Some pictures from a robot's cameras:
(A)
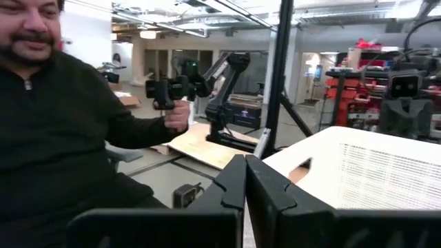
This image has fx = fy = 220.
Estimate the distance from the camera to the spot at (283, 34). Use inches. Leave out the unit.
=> 27.7
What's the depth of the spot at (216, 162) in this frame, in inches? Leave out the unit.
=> 94.1
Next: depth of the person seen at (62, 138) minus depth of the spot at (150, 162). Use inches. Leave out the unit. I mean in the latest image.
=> -80.6
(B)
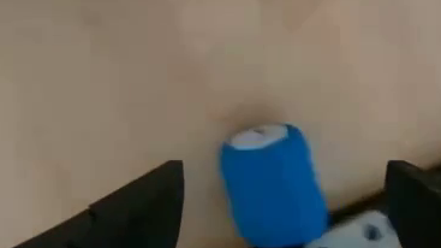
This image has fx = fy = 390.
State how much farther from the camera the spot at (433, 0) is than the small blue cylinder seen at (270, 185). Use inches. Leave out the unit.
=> 1.2
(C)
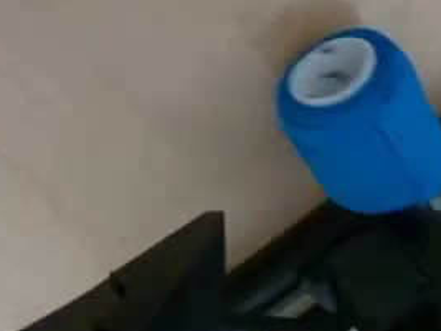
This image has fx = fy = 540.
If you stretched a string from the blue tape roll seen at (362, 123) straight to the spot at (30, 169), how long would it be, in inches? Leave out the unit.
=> 4.9
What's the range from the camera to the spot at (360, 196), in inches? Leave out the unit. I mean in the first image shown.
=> 13.8
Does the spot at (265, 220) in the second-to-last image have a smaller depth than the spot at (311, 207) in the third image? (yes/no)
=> Yes
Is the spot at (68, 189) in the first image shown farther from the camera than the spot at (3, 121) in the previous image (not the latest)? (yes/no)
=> Yes
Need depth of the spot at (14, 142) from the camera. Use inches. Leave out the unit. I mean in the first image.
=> 17.7
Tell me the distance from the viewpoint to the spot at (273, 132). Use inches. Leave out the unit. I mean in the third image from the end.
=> 30.7
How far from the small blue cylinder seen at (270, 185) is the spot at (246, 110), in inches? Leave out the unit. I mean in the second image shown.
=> 2.1
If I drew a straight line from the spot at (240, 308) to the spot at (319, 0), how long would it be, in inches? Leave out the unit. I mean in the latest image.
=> 5.1
